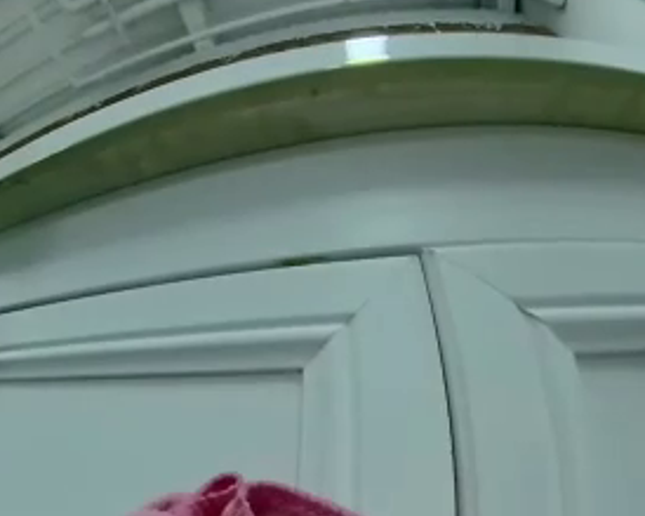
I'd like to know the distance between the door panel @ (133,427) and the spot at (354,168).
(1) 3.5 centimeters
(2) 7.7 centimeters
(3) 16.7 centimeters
3
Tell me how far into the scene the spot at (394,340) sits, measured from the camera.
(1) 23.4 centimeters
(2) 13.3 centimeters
2
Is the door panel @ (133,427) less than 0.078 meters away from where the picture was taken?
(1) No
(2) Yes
1
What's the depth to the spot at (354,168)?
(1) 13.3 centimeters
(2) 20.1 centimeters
2
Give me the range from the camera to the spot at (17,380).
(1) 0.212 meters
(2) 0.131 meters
2
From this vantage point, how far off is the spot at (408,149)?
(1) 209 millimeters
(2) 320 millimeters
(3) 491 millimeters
1
